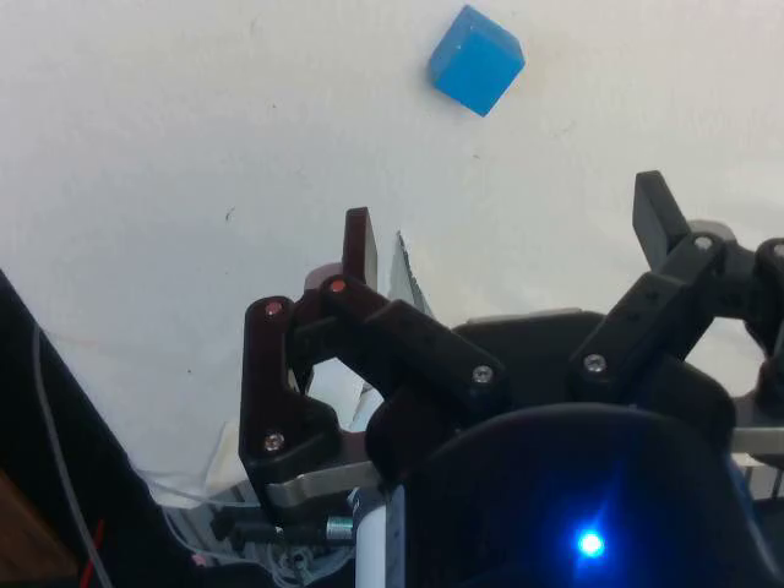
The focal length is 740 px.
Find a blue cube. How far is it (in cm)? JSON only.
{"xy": [475, 59], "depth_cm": 53.3}
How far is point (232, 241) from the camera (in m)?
0.692
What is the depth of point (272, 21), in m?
0.559
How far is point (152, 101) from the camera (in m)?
0.600
